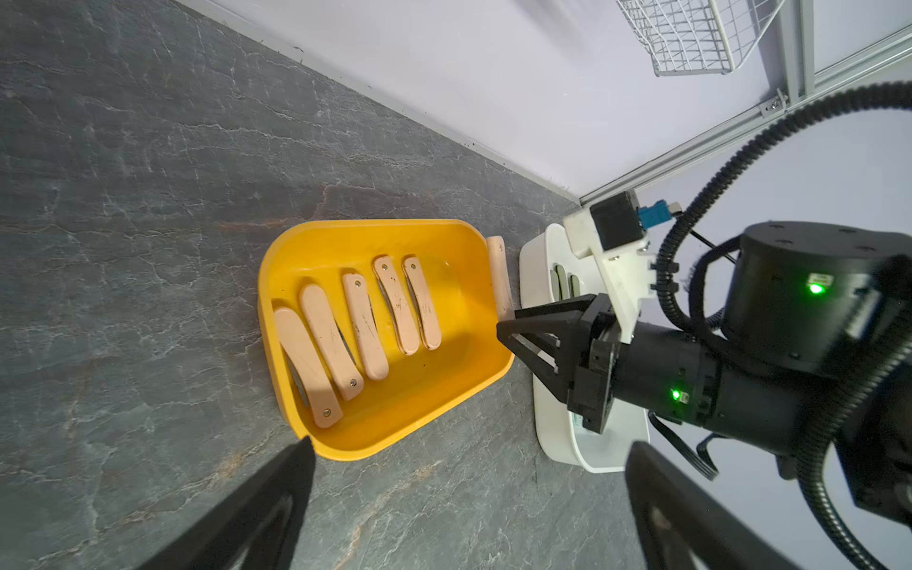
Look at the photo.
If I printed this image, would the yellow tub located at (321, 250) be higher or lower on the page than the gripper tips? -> higher
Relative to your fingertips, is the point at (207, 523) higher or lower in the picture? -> lower
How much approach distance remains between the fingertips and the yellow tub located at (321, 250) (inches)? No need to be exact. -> 8
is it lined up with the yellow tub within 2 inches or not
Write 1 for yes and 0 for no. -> 0
